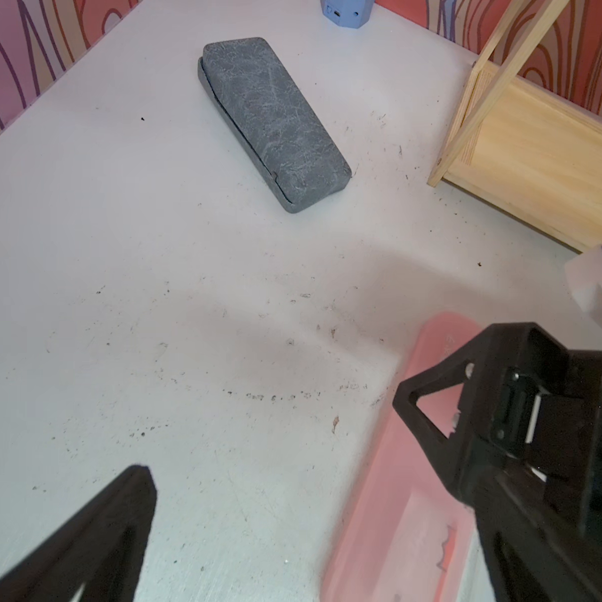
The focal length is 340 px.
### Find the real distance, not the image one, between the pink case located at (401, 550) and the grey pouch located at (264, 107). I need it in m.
About 0.328 metres

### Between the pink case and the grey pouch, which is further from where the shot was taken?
The grey pouch

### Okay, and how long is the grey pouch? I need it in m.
About 0.163 metres

